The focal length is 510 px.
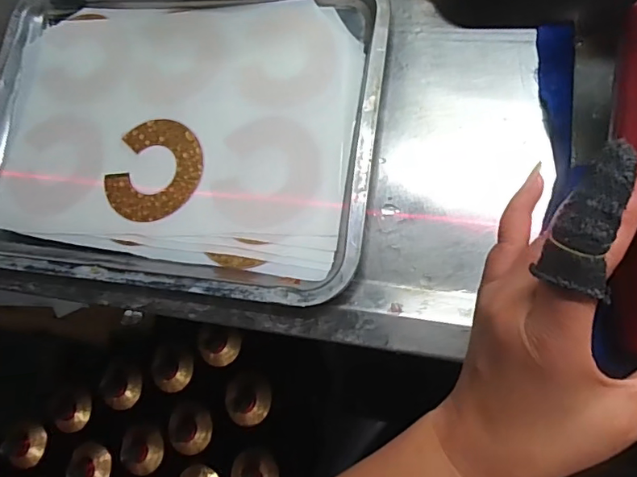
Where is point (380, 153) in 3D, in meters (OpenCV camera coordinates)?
(0.046, -0.063, 0.366)

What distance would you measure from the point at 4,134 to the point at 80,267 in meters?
0.159

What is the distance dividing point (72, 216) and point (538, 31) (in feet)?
1.270

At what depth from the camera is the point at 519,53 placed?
355 millimetres

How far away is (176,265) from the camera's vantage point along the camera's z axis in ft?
1.248

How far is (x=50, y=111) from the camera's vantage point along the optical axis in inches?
17.85

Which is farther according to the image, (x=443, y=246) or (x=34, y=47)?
(x=34, y=47)

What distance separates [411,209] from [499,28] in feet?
0.505

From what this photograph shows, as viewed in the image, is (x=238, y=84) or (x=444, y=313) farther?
(x=238, y=84)

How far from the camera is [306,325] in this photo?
35.5 cm

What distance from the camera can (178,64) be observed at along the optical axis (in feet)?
1.415

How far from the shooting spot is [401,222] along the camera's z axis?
0.356 m

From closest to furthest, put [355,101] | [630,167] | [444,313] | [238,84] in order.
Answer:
[630,167] < [444,313] < [355,101] < [238,84]

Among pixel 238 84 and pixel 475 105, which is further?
pixel 238 84

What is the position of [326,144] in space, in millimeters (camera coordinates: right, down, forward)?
(6, -70, 371)

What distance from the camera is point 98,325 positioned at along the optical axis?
3.198 feet

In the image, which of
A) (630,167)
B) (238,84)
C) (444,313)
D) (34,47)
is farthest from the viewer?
(34,47)

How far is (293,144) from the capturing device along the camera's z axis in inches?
15.05

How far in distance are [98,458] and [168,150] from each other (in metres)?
0.659

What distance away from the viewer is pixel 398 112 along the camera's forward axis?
0.371m

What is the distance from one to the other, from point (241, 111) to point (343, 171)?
0.341 ft

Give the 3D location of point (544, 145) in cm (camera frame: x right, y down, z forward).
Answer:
(15.8, -6.5, 34.2)

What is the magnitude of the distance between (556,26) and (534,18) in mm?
17
